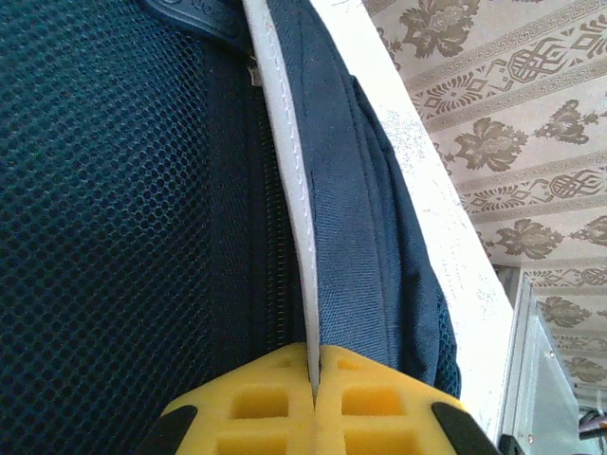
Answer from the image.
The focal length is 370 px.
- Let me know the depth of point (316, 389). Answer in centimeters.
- I'd estimate 7.0 cm.
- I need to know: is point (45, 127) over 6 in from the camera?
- No.
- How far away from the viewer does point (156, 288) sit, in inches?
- Its depth is about 3.5 in.
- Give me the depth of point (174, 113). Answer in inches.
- Roughly 4.0 in.
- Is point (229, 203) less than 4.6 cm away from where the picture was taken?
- No.
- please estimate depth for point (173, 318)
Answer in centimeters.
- It's roughly 9.2 cm from the lens.
